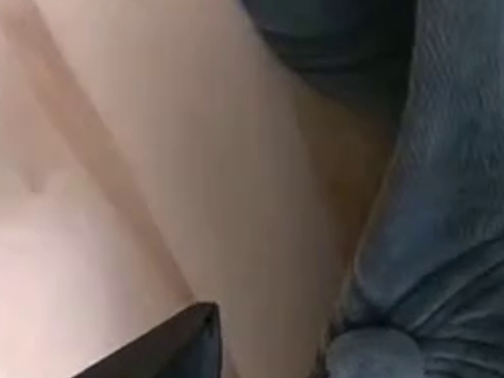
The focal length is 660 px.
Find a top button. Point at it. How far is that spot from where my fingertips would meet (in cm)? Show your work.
Where the fingertips would meet: pixel (392, 337), depth ≈ 11.0 cm
Top button: pixel (377, 364), depth ≈ 10.4 cm
Forward = object depth - fingertip depth = 10.4 - 11.0 = -0.6 cm
Right of the fingertips ≈ -0.3 cm
Down from the fingertips ≈ 0.4 cm
Distance = sqrt(forward^2 + right^2 + down^2) = sqrt((-0.6)^2 + (-0.3)^2 + 0.4^2) = 0.8 cm
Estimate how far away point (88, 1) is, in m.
0.129
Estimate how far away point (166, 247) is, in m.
0.156
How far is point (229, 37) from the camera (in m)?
0.153
